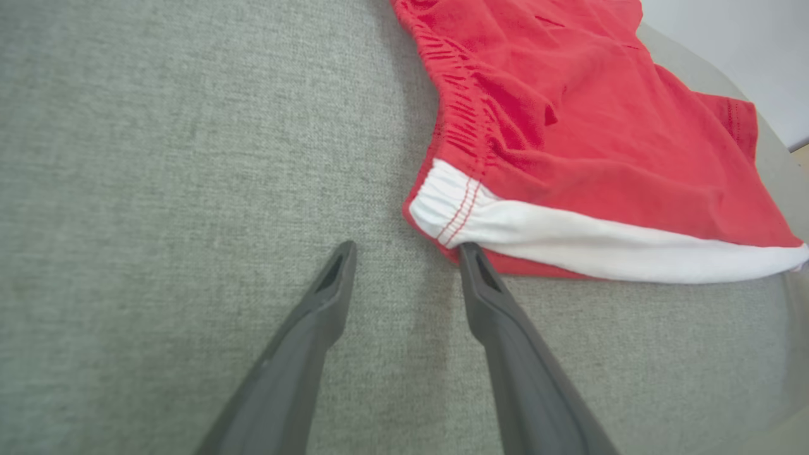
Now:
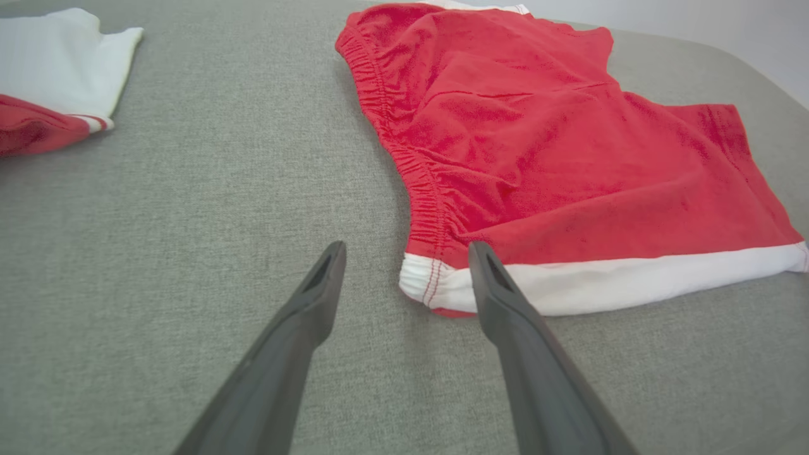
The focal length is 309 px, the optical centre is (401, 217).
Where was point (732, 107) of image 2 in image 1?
[751, 106]
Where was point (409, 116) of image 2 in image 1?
[434, 2]
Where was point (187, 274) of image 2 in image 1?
[63, 124]
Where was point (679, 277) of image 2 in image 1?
[690, 264]
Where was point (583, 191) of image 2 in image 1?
[612, 149]
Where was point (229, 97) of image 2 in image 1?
out of view
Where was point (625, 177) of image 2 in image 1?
[652, 148]
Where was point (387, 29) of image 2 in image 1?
out of view
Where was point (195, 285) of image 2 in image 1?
[74, 143]
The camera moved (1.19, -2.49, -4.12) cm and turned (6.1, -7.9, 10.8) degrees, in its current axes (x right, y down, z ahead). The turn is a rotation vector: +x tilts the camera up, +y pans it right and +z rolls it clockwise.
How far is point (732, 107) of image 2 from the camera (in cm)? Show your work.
Match in image 1: (751, 106)
Lens distortion: too large to triangulate
Depth: about 23.2 cm
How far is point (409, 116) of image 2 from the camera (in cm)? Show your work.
Match in image 1: (434, 2)
Lens distortion: small
Corrected for the turn = (434, 2) rotated by (-6.1, 7.9, -10.8) degrees = (438, 39)
Parallax in y = 39 - 116 = -77 px
Pixels from centre = 39 - 217 = -178 px
Depth = (focal length * move down - pixels from centre * move ahead) / parallax = (309 * (-2.49) - (-178) * (-4.12)) / (-77) = (-769.41 - 733.36) / (-77) = -1502.77 / (-77) = 19.5 cm
